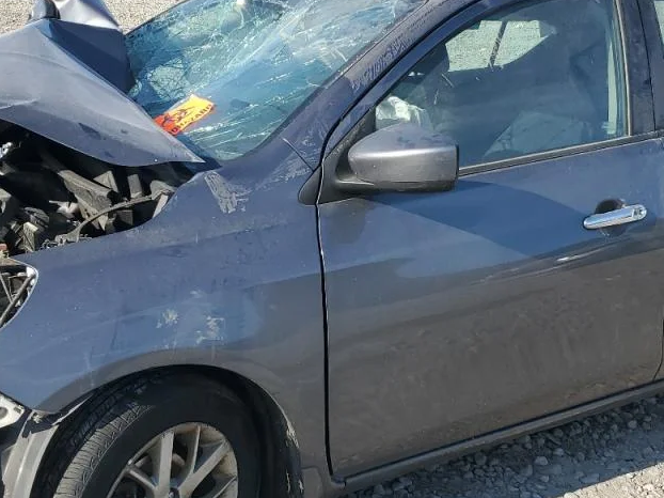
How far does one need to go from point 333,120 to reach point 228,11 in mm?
1184

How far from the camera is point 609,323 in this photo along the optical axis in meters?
3.53

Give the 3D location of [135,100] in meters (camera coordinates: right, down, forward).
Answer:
(-0.66, -0.50, 3.61)

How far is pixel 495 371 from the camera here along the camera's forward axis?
3321mm

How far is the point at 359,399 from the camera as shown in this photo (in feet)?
10.0

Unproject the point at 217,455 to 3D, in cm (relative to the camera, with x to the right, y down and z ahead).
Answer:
(-32, 57, 290)

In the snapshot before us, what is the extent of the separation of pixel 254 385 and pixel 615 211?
137 centimetres

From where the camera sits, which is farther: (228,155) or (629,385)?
(629,385)

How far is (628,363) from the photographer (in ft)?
12.0

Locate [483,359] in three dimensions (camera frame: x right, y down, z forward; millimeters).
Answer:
(475, 348, 3274)

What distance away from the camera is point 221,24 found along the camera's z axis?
3.98 metres

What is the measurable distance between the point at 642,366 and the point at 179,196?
6.01ft

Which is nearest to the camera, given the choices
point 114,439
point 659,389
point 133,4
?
point 114,439

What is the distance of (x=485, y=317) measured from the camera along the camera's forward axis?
323 cm

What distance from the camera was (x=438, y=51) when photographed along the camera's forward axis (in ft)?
10.7

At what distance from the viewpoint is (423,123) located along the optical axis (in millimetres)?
3224

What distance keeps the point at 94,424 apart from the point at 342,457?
785 millimetres

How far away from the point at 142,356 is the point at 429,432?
1028mm

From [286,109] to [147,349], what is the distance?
2.92 feet

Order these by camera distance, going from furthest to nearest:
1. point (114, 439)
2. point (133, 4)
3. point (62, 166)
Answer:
point (133, 4), point (62, 166), point (114, 439)

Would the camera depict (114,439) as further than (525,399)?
No

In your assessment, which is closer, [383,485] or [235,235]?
[235,235]

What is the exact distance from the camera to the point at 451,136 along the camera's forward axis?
3252 mm
